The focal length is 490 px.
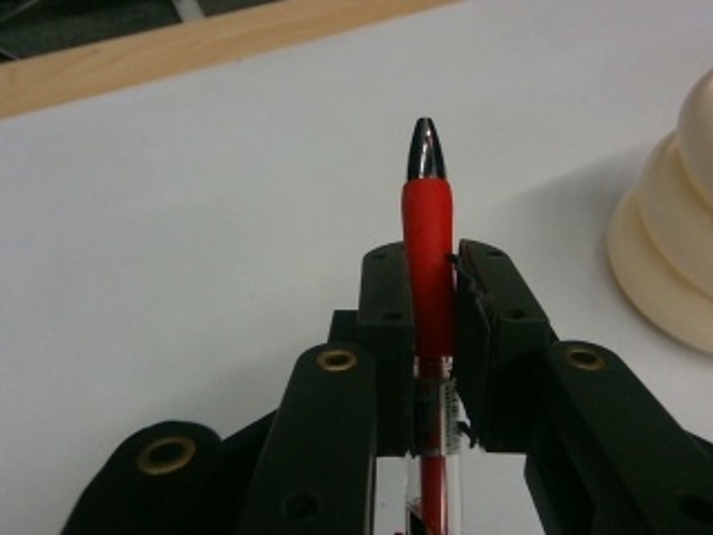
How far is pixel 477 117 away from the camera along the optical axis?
0.30m

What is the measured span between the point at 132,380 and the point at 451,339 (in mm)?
160

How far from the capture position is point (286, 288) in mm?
231

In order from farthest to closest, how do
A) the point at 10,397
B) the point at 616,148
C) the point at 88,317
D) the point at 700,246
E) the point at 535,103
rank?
the point at 535,103, the point at 616,148, the point at 88,317, the point at 10,397, the point at 700,246

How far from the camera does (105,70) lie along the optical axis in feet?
1.19

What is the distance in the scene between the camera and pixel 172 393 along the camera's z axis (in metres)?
0.20

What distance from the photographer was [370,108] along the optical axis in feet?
1.01

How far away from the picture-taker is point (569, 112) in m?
0.31

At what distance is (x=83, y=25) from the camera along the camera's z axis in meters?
1.54

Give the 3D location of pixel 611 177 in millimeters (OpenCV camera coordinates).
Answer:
(149, -53, 272)

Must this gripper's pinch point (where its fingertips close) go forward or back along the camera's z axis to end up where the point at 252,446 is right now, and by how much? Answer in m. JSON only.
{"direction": "back", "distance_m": 0.046}

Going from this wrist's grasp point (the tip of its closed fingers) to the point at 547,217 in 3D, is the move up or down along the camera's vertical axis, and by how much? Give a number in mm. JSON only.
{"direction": "up", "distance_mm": 35}

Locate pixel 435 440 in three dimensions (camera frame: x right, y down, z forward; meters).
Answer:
(0.015, 0.032, 0.089)

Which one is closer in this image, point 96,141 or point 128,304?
point 128,304

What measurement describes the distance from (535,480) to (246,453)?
44 mm

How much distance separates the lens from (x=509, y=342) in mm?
73

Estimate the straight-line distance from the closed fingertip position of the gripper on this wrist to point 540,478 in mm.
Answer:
50

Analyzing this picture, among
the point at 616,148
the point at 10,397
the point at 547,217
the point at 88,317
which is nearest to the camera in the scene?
the point at 10,397

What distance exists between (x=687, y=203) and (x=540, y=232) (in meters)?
0.08

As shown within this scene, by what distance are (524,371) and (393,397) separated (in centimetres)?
2.1

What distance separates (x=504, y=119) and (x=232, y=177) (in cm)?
17.1

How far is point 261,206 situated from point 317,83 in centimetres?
11.2

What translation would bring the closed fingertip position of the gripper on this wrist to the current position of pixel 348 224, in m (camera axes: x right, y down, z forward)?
(-0.020, -0.030, 0.141)

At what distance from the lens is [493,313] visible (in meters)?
0.08

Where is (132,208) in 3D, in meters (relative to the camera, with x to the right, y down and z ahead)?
(-0.116, -0.031, 0.260)

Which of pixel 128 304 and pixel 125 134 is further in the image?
pixel 125 134
